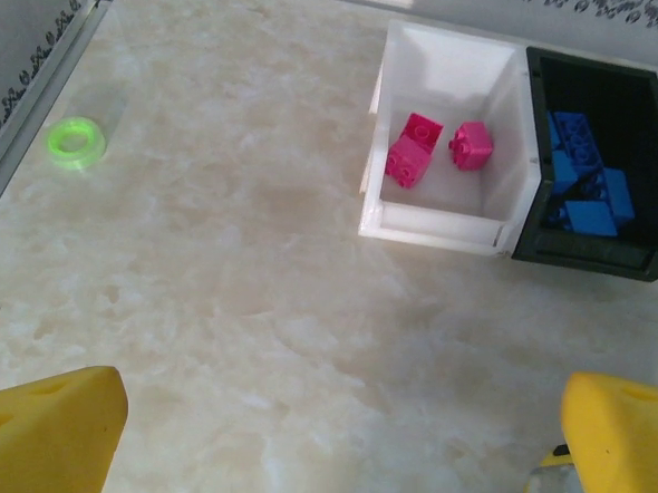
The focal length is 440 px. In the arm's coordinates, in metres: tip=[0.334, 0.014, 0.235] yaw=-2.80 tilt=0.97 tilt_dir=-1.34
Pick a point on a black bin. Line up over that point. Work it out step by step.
Black bin: pixel (598, 255)
Going straight down, the gripper lands at: (287, 447)
Gap right in the picture ≈ 0.230 m
Gap up in the picture ≈ 0.135 m
Picture right, in the arm's axes = (cos(yaw), sin(yaw)) = (cos(-2.80), sin(-2.80)) = (-0.942, -0.335)
Picture up, in the arm's axes = (-sin(yaw), cos(yaw)) = (0.335, -0.942)
Move = gap right × picture right + gap up × picture up = 0.230 × (-0.942, -0.335) + 0.135 × (0.335, -0.942) = (-0.171, -0.204) m
Goal = tip + move = (0.334, 0.014) + (-0.171, -0.204) = (0.163, -0.190) m
Length of the move = √((-0.171)² + (-0.204)²) = 0.266 m
Already lined up (within 0.02 m)? 0.266 ≥ 0.02, so no
